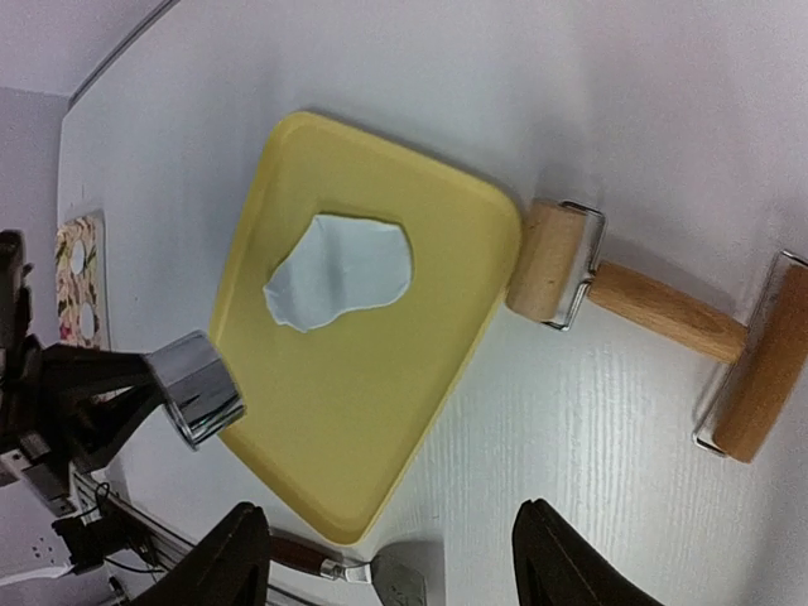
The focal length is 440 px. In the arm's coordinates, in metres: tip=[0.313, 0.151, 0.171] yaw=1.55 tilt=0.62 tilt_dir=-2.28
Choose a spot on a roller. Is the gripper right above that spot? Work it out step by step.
Roller: at (638, 297)
Spot straight below the gripper: (542, 367)
Error right in the picture ≈ 0.054 m
Error up in the picture ≈ 0.046 m
Picture right, in the arm's axes = (cos(yaw), sin(yaw)) = (cos(1.55), sin(1.55)) = (0.021, 1.000)
Picture up, in the arm's axes = (-sin(yaw), cos(yaw)) = (-1.000, 0.021)
Move = error right * picture right + error up * picture up = 0.054 * (0.021, 1.000) + 0.046 * (-1.000, 0.021) = (-0.045, 0.055) m
New position = tip + move = (0.313, 0.151) + (-0.045, 0.055) = (0.268, 0.206) m
Distance to move = sqrt((-0.045)^2 + 0.055^2) = 0.071 m
Lined up (within 0.02 m)? 0.071 >= 0.02, so no
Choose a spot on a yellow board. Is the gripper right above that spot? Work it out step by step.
Yellow board: at (344, 397)
Spot straight below the gripper: (542, 367)
Error right in the picture ≈ -0.142 m
Error up in the picture ≈ -0.037 m
Picture right, in the arm's axes = (cos(yaw), sin(yaw)) = (cos(1.55), sin(1.55)) = (0.021, 1.000)
Picture up, in the arm's axes = (-sin(yaw), cos(yaw)) = (-1.000, 0.021)
Move = error right * picture right + error up * picture up = -0.142 * (0.021, 1.000) + (-0.037) * (-1.000, 0.021) = (0.034, -0.143) m
New position = tip + move = (0.313, 0.151) + (0.034, -0.143) = (0.347, 0.008) m
Distance to move = sqrt(0.034^2 + (-0.143)^2) = 0.147 m
Lined up (within 0.02 m)? 0.147 >= 0.02, so no
